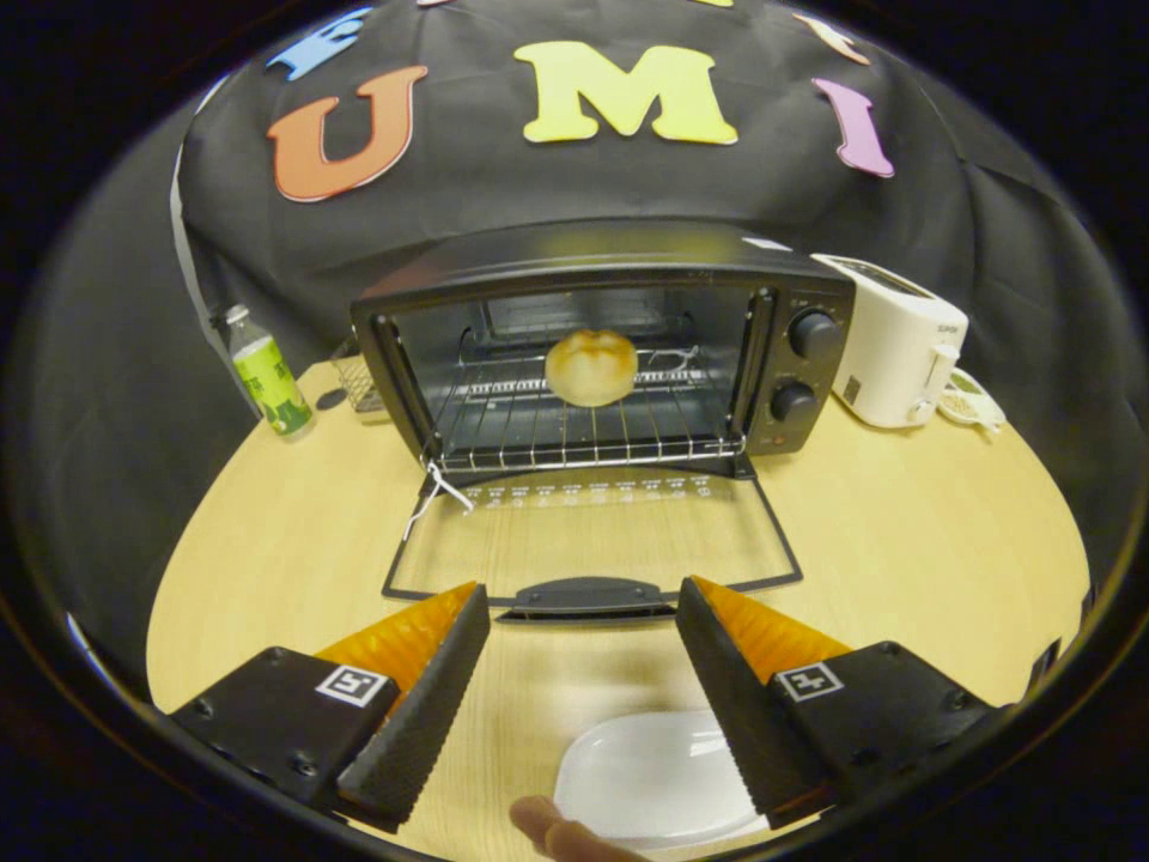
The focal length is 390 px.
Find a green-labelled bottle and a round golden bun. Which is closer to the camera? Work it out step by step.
Green-labelled bottle: at (266, 375), depth ≈ 33.6 cm
Round golden bun: at (590, 360), depth ≈ 25.6 cm
Comparison: 25.6 < 33.6
Answer: round golden bun
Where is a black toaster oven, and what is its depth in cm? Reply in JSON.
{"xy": [729, 309], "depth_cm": 26.0}
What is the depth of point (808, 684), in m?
0.062
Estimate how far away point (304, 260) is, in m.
0.465
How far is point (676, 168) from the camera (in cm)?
43.8
